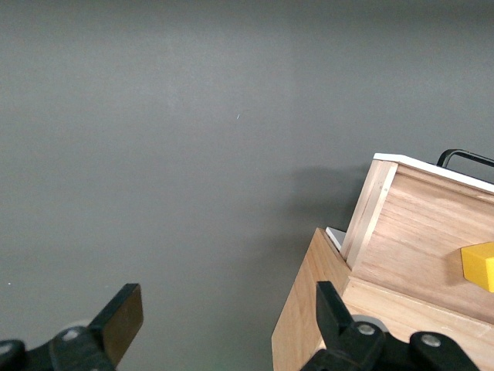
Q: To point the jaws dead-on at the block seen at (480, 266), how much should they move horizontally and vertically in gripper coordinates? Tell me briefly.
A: Move 12.8 inches to the right and 2.5 inches down.
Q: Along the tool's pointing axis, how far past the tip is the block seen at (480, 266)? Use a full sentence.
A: Along the gripper's pointing direction, the block seen at (480, 266) lies ahead of the fingertips by 9.4 inches.
